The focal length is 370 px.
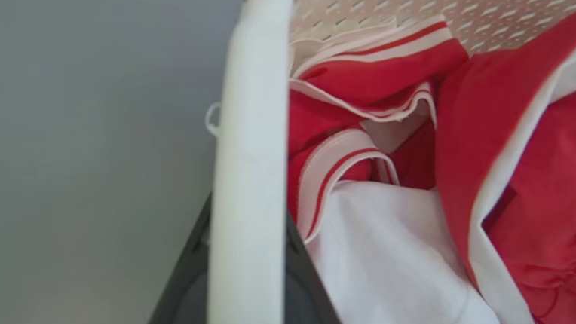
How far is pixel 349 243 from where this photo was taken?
0.183 meters

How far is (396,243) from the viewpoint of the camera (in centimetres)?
17.9

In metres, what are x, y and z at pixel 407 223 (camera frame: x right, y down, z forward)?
(0.056, 0.029, 0.184)

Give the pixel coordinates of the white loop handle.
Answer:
(248, 145)

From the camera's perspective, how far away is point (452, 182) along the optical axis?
0.171m

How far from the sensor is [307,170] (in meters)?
0.165

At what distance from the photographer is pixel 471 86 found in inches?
7.06

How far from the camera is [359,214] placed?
0.595ft

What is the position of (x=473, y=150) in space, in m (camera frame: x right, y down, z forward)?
(0.075, -0.005, 0.165)

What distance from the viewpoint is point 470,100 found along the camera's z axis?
176mm

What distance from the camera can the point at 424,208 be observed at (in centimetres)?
18.6
